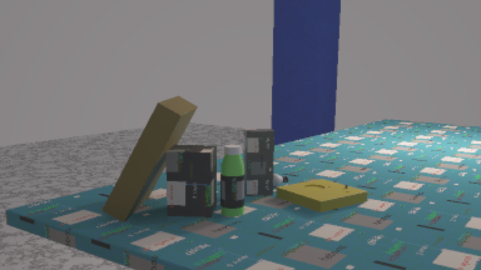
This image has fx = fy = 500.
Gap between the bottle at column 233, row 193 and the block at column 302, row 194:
11.4 cm
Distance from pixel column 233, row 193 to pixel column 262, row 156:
15.8 cm
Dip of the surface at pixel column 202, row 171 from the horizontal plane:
90°
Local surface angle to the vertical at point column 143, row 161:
0°
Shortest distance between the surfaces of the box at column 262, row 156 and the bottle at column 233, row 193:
9.8 cm
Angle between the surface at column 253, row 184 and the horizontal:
90°
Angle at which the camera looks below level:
8°
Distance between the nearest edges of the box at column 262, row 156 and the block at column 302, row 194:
1.6 cm
